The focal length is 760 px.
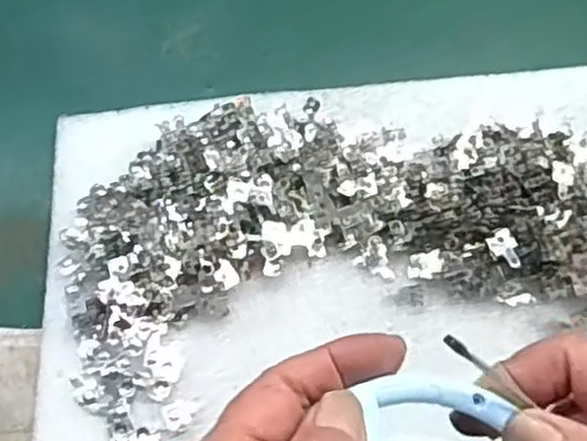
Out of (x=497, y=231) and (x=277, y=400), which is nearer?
(x=277, y=400)

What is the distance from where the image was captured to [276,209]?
0.340 metres

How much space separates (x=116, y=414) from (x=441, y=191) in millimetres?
171

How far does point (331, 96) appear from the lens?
379mm

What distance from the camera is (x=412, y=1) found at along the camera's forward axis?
42.7 centimetres

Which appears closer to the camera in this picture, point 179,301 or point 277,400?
point 277,400

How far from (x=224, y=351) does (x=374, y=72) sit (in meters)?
0.178

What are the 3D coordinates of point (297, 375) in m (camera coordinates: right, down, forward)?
(0.000, 0.051, 0.260)

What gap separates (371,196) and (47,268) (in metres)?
0.150

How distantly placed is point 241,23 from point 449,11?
118mm

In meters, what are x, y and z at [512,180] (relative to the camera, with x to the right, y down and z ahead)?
(0.097, -0.019, 0.349)

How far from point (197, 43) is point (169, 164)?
0.087m

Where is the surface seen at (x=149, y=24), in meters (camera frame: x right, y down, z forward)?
(-0.080, -0.108, 0.403)

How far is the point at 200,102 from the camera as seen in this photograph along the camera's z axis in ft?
1.206

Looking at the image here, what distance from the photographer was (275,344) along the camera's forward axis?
13.02 inches

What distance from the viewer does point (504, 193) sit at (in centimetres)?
34.6

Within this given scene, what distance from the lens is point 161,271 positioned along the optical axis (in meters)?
0.323

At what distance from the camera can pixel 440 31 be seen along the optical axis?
424 mm

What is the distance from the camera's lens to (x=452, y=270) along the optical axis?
0.339m

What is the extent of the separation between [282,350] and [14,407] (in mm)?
115
